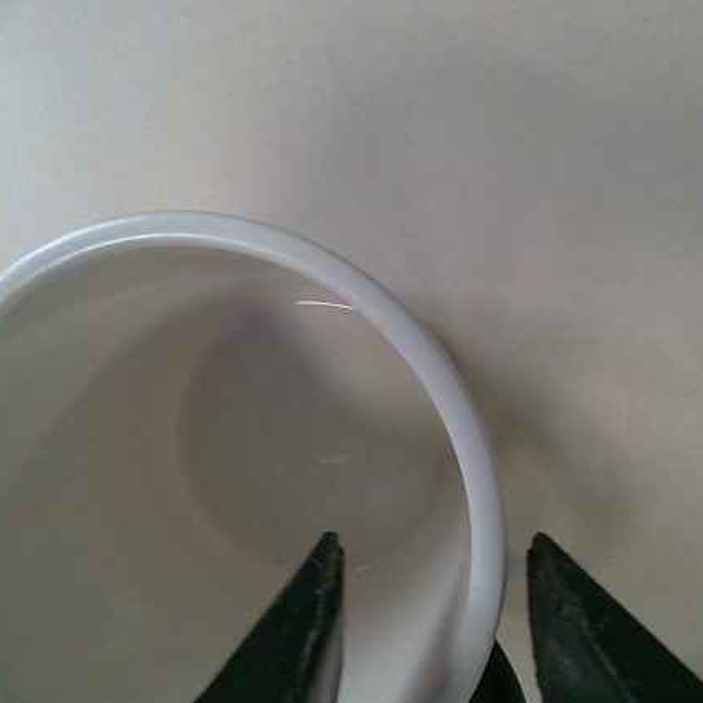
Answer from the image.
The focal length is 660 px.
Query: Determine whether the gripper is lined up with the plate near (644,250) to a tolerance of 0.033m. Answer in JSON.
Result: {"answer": false}
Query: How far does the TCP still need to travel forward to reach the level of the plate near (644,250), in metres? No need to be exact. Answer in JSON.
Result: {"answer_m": 0.09}
